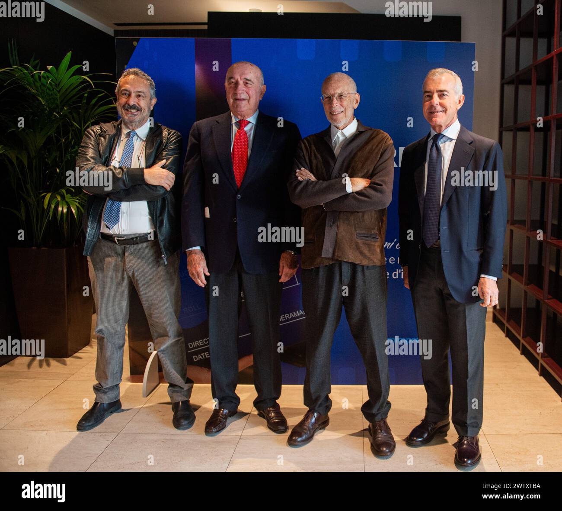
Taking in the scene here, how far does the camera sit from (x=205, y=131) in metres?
3.03

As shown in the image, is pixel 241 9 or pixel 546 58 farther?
pixel 241 9

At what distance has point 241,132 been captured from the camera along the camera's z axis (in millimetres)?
3014

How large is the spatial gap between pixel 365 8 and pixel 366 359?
13.4 ft

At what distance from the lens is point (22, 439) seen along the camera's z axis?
3.03 metres

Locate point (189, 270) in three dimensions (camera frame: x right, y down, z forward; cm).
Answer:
(-49, 8, 302)

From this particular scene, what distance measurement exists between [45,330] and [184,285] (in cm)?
140

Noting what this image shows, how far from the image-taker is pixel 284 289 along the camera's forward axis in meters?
3.73

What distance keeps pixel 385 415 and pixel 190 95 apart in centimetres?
222

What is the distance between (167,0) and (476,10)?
3429mm

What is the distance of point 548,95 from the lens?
4977 millimetres

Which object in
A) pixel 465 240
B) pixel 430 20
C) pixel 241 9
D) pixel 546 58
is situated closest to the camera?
pixel 465 240

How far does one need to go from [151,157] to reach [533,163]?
3.45 metres

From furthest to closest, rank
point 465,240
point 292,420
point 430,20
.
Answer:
point 430,20
point 292,420
point 465,240

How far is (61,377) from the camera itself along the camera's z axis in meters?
3.99

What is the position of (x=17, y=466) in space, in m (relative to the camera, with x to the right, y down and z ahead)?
(-1.28, 1.02, 2.73)

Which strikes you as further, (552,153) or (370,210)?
(552,153)

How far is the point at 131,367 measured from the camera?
384 cm

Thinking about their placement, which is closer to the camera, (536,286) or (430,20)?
(536,286)

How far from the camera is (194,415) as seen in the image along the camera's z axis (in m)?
3.27

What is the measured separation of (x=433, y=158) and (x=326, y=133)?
1.84 feet

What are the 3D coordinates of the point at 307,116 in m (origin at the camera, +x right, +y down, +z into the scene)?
(0.16, -0.87, 3.53)
